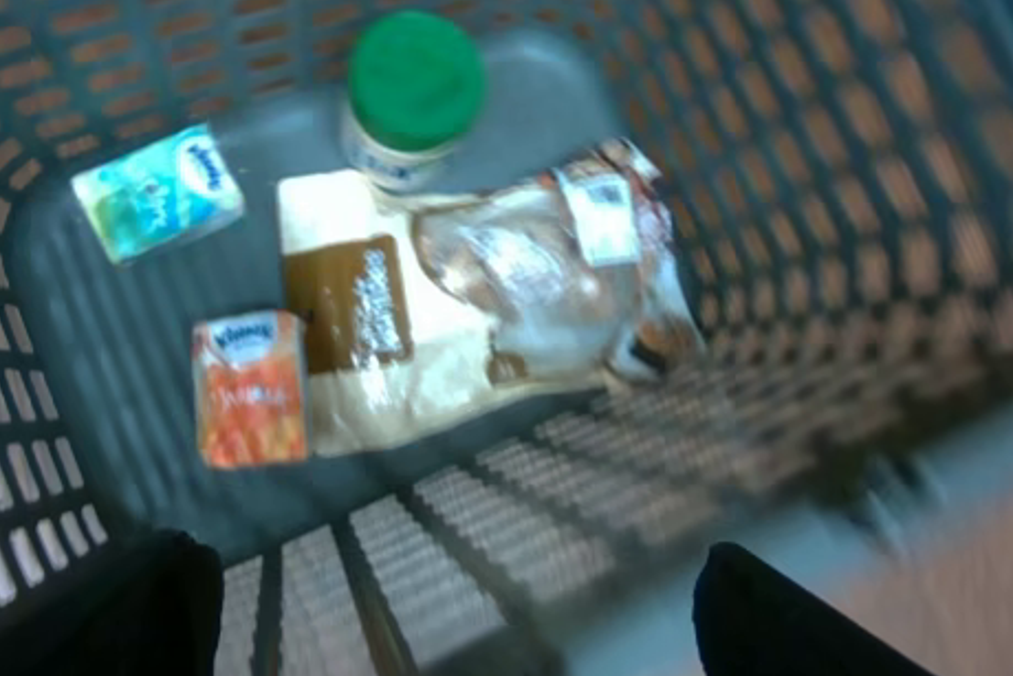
The physical length of the green packet comes to roughly 7.2cm.
The width across the green cap works out to 6.5cm.
In the depth comparison of the green packet and the basket, the closer one is the basket.
The span of the green packet from edge to edge is 4.8cm.
From the viewpoint of this photo, the green cap is 34.3cm away.
